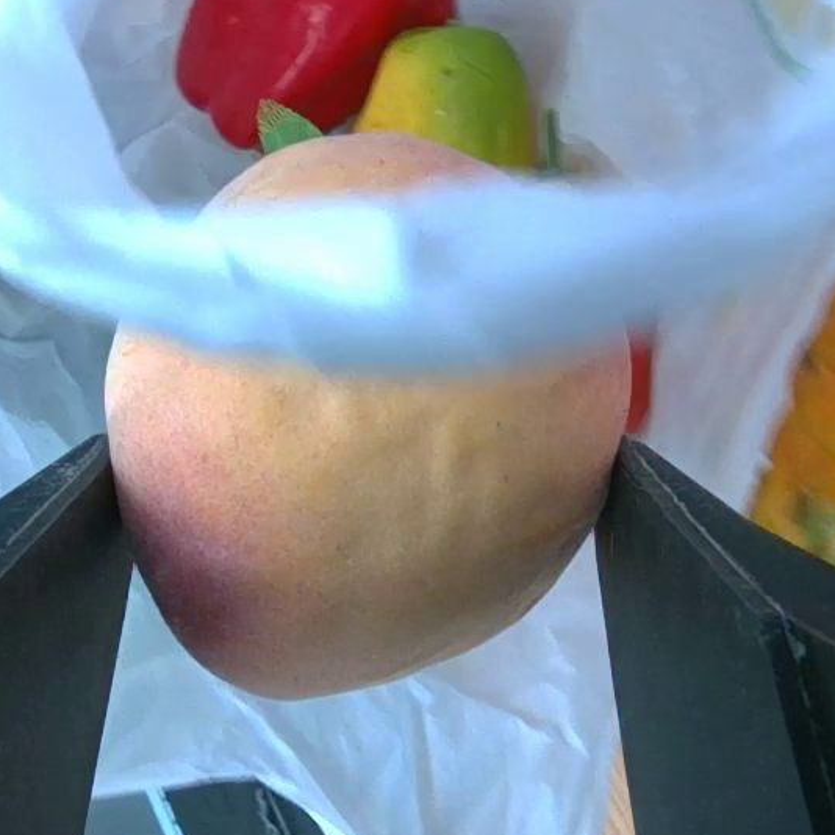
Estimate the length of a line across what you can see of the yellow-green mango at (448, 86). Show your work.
Real size ≈ 4.8 cm
Opposite edges: (378, 69), (534, 108)
Size in pixels = √((534 - 378)² + (108 - 69)²) = 161 px
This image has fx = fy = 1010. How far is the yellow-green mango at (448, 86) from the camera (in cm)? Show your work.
Distance = focal length × real size / size in pixels = 1010 × 4.8 / 161 = 30.1 cm
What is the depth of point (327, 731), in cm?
22.0
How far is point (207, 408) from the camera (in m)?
0.110
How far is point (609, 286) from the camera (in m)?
0.120
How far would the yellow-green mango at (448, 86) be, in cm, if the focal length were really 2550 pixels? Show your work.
Distance = focal length × real size / size in pixels = 2550 × 4.8 / 161 = 76.0 cm
